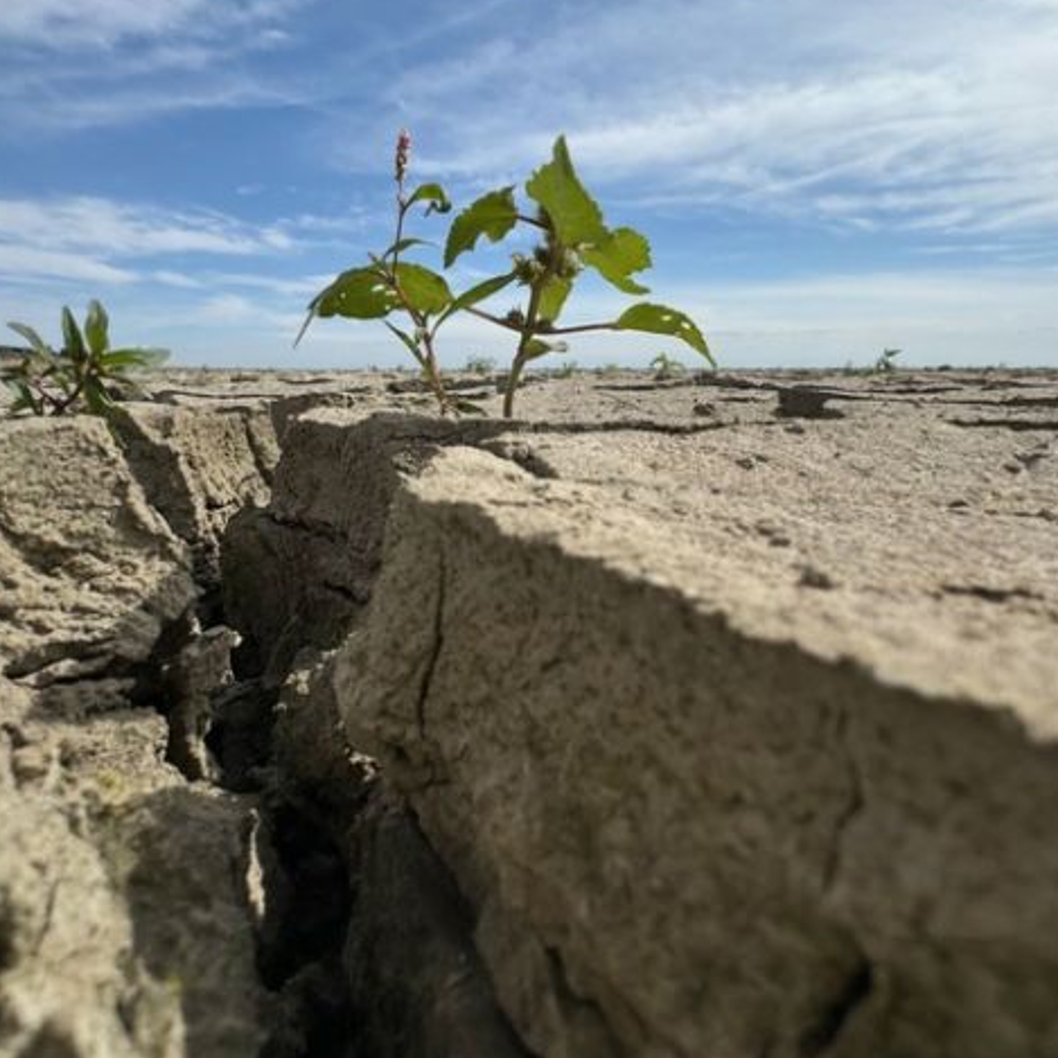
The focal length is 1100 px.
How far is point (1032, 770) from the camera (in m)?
0.158
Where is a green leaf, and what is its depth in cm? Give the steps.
Pixel: (567, 201)
Opposite edges: (553, 145), (585, 256)
Span in the image = sqrt((585 - 553)^2 + (256 - 145)^2) = 116 px
Actual span: about 3.6 cm
Depth = focal length * actual span / span in the image = 1100 * 3.6 / 116 = 34.1 cm
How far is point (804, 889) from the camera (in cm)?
17.5
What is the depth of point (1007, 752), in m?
0.159
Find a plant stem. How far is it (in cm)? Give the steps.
Pixel: (522, 346)
Opposite edges: (504, 416), (547, 271)
Span in the image = sqrt((547 - 504)^2 + (416 - 271)^2) = 151 px
Actual span: about 5.4 cm
Depth = focal length * actual span / span in the image = 1100 * 5.4 / 151 = 39.3 cm
